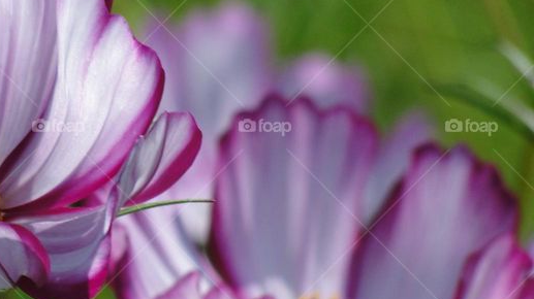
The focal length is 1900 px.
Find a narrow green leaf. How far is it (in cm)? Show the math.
Pixel: (156, 204)
Opposite edges: (118, 210), (212, 200)
Apparent size = √((212 - 118)² + (210 - 200)²) = 95 px
Physical size ≈ 1.2 cm
Depth = focal length × physical size / apparent size = 1900 × 1.2 / 95 = 24.0 cm
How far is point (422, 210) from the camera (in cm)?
30.3
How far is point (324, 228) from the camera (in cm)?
31.5
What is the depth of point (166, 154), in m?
0.23
